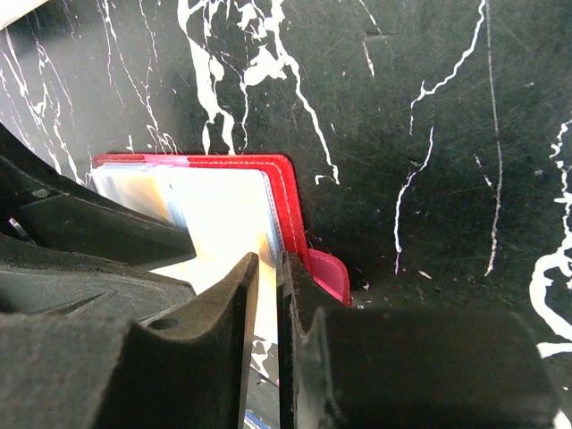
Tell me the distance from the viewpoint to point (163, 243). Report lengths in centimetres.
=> around 19 cm
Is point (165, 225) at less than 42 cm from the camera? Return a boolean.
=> true
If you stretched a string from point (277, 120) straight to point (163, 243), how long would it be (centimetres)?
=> around 10 cm
